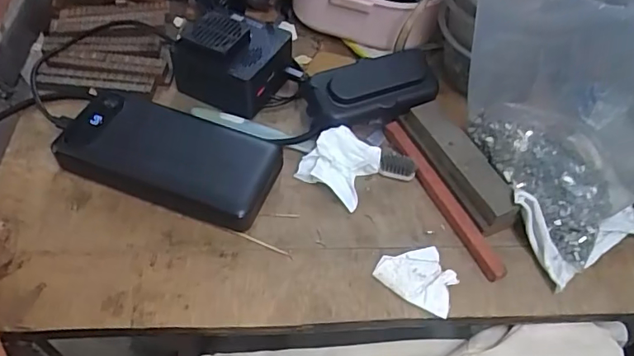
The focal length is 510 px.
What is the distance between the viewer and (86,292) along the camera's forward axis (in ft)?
1.08

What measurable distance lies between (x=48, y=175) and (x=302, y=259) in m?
0.20

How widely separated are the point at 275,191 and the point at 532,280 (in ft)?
0.64

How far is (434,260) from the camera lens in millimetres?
349

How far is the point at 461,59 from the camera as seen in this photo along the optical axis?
43.4 centimetres

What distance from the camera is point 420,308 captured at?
335 millimetres

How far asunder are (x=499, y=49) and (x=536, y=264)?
152 millimetres

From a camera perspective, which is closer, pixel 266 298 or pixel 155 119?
pixel 266 298

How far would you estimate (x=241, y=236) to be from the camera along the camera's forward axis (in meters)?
0.36

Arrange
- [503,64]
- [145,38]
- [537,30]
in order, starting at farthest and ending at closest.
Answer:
[145,38] > [503,64] > [537,30]

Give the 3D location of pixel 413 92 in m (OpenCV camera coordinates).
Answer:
(0.078, -0.069, 0.409)

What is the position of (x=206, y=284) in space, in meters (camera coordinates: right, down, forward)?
(-0.073, 0.071, 0.338)

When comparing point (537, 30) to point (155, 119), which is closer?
point (537, 30)

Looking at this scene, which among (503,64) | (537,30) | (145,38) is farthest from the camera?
(145,38)

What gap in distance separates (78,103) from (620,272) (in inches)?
17.30

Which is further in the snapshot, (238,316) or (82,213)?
(82,213)

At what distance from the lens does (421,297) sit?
0.34 m

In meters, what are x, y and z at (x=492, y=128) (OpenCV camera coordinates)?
(0.138, -0.039, 0.401)

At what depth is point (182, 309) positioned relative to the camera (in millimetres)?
327

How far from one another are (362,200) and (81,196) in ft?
0.68

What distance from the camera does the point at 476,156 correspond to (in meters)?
0.38

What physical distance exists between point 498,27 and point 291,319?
0.23 m

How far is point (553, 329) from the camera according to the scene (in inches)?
14.20
